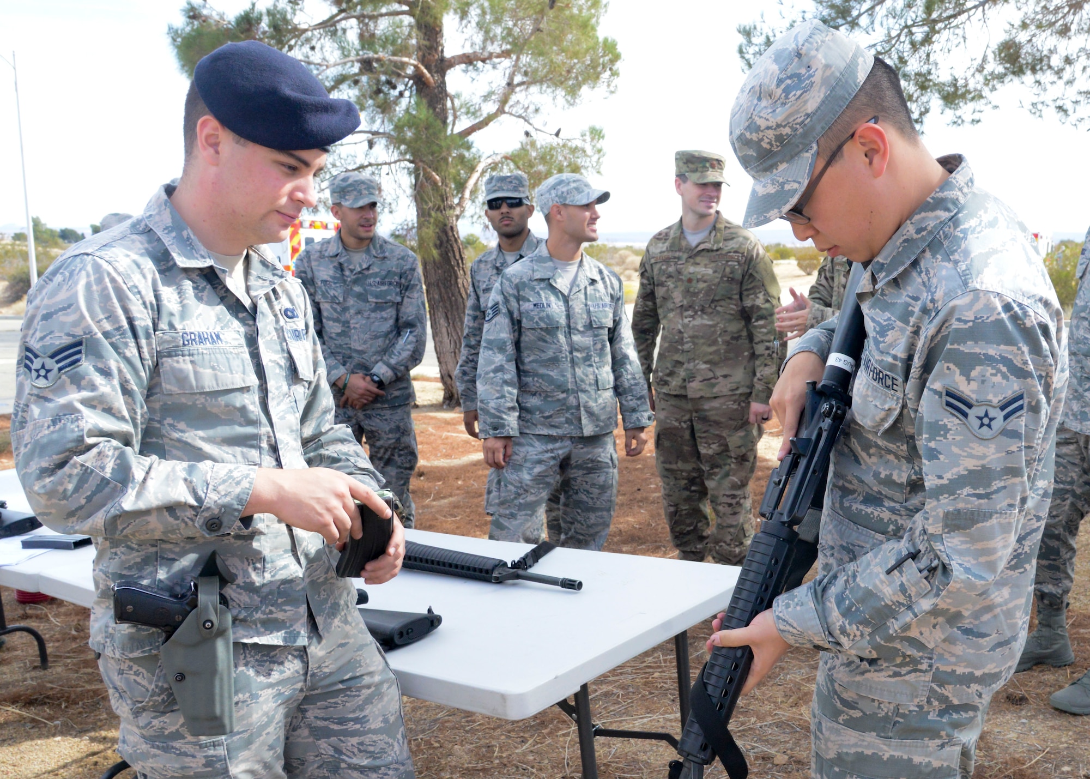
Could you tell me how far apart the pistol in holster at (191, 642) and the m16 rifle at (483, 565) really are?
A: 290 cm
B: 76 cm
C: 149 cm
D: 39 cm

B

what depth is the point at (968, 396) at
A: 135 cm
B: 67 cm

A

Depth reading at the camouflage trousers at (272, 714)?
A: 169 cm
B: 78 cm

A

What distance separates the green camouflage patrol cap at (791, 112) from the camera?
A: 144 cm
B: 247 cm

A

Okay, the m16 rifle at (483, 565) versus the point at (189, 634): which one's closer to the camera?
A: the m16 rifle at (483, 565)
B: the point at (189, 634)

B

